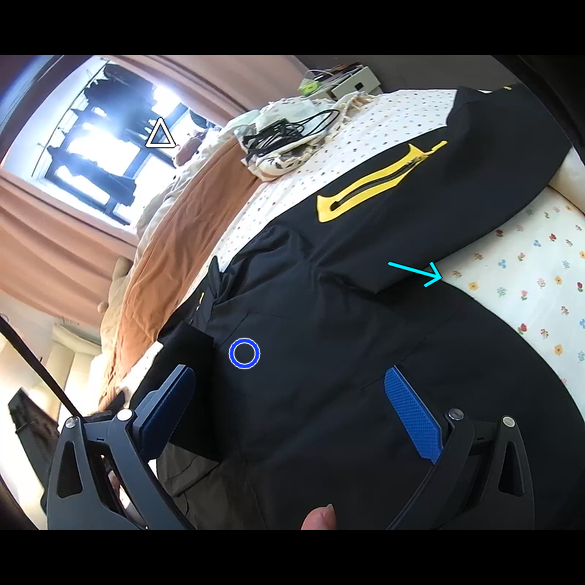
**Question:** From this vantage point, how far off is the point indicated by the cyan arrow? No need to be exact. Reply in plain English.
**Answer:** The camera depth at the point indicated by the cyan arrow is 6 inches.

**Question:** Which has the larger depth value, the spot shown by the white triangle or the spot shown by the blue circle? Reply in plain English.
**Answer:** Checking the spot shown by the white triangle against the spot shown by the blue circle, the farther from the camera turns out to be the spot shown by the white triangle.

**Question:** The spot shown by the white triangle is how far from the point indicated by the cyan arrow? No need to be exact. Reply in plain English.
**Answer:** In the real scene, the point indicated by the cyan arrow and the spot shown by the white triangle are separated by 94 inches, point to point.

